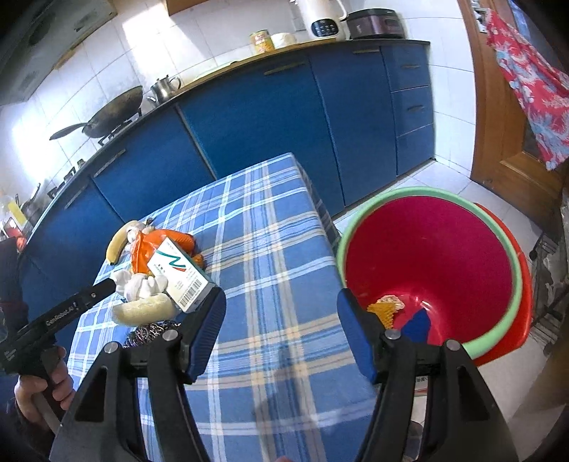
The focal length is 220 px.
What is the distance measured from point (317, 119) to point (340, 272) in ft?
2.232

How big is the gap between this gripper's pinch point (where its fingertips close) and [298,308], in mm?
81

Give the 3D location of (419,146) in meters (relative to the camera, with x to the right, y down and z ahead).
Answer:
(0.778, -0.510, 0.998)

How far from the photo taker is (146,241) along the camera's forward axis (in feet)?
0.866

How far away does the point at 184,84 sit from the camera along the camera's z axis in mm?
832

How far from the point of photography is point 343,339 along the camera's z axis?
0.165m

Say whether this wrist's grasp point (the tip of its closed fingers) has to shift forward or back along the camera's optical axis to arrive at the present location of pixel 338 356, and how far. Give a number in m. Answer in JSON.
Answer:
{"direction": "forward", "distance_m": 0.027}

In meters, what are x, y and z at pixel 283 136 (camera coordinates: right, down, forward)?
(0.000, -0.348, 0.713)

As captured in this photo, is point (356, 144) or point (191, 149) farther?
point (356, 144)

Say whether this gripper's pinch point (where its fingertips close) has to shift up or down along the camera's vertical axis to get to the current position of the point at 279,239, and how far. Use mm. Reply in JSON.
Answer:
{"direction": "up", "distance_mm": 31}

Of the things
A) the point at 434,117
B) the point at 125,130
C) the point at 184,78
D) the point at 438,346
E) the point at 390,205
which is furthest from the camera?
the point at 434,117

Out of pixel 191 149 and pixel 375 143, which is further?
pixel 375 143

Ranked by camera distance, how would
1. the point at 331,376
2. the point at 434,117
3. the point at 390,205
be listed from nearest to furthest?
the point at 331,376 → the point at 390,205 → the point at 434,117

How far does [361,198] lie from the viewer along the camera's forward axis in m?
1.039

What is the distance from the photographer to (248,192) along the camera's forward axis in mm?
391

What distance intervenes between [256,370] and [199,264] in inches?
6.28

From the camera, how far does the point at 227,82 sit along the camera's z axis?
53.6cm

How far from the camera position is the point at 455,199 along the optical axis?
0.241 metres

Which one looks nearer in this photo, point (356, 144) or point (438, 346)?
point (438, 346)

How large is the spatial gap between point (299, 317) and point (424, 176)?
1245mm

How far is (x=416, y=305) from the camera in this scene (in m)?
0.371

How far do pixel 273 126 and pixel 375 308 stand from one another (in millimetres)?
630

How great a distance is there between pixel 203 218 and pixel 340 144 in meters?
0.672

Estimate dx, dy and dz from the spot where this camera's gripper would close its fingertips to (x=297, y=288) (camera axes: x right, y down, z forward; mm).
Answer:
(14, 18, 89)

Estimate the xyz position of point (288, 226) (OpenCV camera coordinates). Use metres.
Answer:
(0.007, -0.011, 0.288)

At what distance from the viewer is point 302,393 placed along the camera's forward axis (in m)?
0.142

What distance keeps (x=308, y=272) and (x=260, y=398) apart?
0.136 metres
